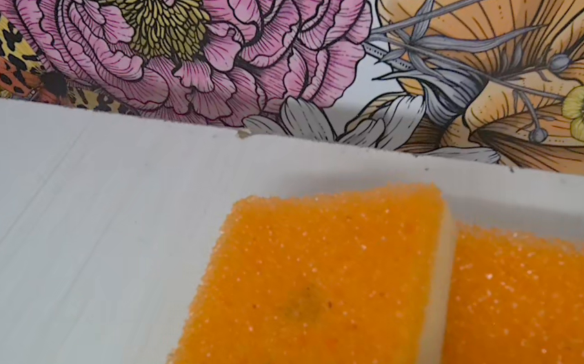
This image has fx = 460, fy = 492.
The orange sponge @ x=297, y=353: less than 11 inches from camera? Yes
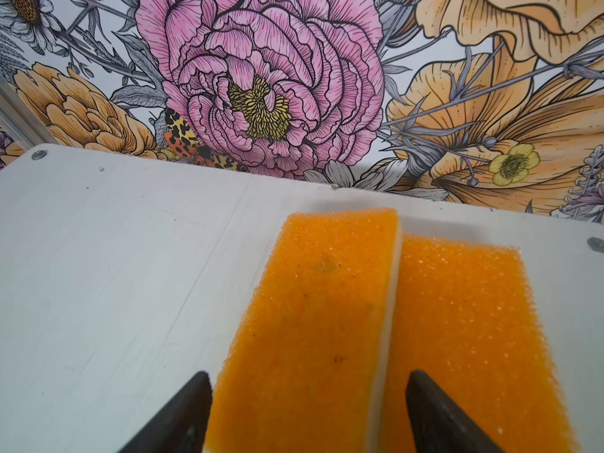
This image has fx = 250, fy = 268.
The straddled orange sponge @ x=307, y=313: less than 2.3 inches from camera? No
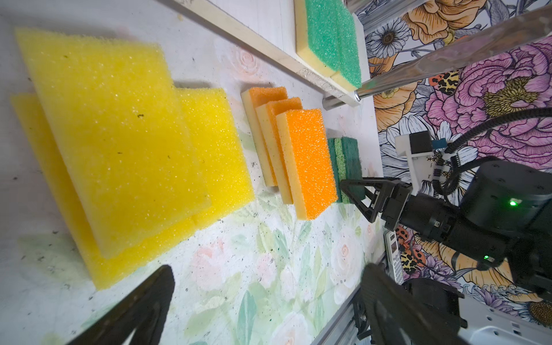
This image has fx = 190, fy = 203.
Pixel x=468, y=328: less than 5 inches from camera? No
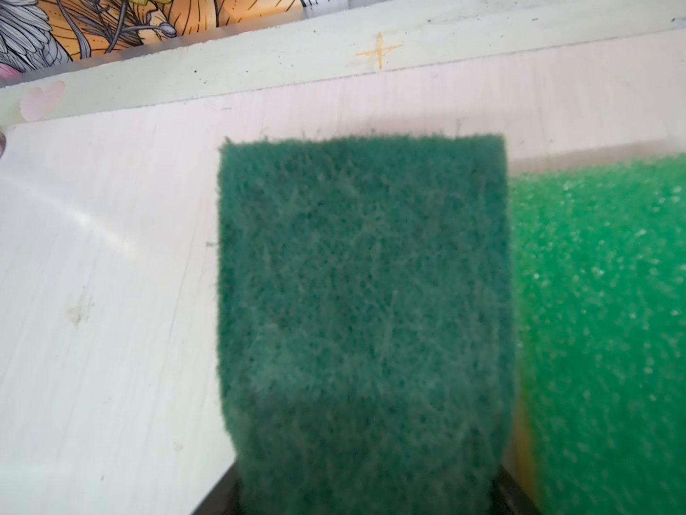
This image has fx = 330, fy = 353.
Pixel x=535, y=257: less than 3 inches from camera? No
